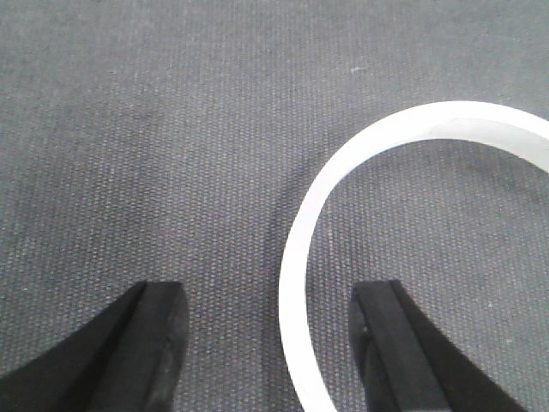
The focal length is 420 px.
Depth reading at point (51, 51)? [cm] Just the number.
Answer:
20.6
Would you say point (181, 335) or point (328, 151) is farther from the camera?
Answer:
point (328, 151)
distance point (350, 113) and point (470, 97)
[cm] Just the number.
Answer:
6.3
